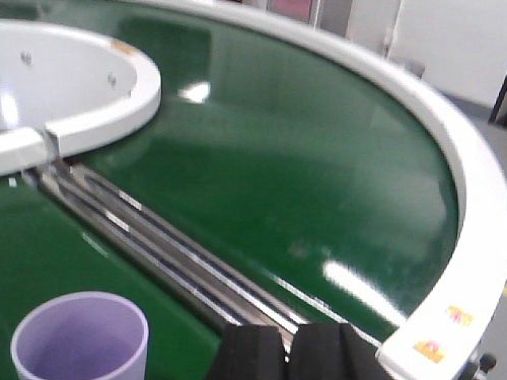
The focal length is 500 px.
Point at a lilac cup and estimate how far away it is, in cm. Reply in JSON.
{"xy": [80, 370], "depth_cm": 35.7}
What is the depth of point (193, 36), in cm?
120.4
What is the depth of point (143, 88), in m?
0.796
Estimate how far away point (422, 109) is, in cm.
95.7
